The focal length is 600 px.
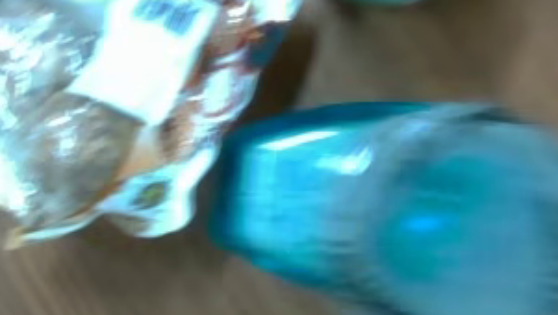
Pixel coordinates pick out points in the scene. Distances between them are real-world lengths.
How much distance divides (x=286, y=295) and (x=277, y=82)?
0.284 ft

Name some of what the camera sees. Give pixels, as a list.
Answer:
- blue bottle [432,236]

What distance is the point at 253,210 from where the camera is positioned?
111mm

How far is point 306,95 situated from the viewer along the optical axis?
0.24 metres

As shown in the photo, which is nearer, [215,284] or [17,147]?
[17,147]

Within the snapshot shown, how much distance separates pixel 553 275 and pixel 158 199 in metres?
0.14

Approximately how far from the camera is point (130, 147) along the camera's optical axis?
0.699 feet

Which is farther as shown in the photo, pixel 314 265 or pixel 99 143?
pixel 99 143

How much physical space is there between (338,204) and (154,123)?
4.96 inches

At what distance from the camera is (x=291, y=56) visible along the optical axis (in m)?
0.24

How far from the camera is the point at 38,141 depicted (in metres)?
0.22

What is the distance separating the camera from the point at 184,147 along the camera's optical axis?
0.704 feet

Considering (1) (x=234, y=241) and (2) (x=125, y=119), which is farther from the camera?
(2) (x=125, y=119)

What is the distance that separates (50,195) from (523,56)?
18.8 cm

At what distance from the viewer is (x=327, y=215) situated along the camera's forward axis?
0.343ft

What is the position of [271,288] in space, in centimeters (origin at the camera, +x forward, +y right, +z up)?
(24.4, -0.3, -5.3)

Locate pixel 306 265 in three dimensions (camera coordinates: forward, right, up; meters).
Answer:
(0.109, 0.005, -0.020)

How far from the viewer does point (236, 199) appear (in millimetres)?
114
